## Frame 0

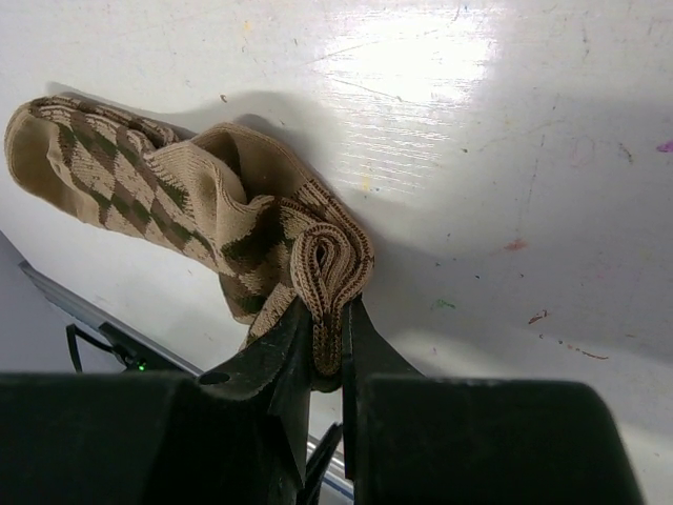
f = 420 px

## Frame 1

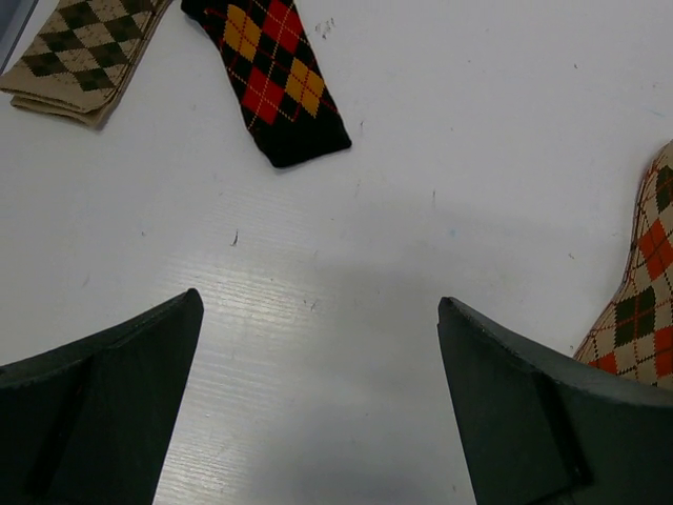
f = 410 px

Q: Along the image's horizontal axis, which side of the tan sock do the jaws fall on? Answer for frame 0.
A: right
